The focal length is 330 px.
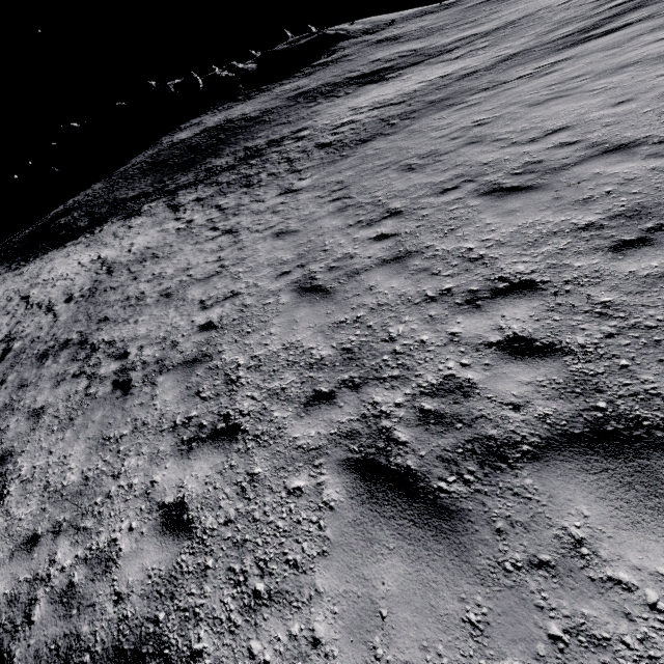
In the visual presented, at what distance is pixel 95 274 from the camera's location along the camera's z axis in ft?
53.5

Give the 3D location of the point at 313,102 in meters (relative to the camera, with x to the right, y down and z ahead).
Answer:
(-1.70, -21.57, 31.16)

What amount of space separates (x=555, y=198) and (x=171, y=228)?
683 inches

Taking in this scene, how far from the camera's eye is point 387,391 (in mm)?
3730

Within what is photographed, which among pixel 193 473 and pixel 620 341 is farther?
pixel 193 473

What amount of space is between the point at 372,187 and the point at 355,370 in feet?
24.1

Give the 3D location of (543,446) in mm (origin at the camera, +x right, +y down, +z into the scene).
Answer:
(1693, 919, 2662)

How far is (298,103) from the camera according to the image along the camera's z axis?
32938mm

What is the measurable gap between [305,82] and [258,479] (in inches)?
1946

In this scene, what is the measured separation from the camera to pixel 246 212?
46.5 ft

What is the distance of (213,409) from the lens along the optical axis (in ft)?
15.6

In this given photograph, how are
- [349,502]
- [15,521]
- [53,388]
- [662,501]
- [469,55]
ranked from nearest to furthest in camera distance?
[662,501] < [349,502] < [15,521] < [53,388] < [469,55]

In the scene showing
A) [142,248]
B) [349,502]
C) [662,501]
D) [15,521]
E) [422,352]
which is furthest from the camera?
[142,248]

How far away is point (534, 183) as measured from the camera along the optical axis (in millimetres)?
6012

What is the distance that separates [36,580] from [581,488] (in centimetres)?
549

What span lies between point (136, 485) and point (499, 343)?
185 inches

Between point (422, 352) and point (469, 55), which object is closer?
point (422, 352)

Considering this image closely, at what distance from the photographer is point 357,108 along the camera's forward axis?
22781 millimetres

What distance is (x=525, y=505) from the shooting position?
7.92 ft

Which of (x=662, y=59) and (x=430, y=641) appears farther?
(x=662, y=59)

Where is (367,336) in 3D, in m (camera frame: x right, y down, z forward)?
(0.50, 0.06, 4.61)

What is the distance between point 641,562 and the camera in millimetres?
1970

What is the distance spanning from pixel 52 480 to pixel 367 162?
12491 mm
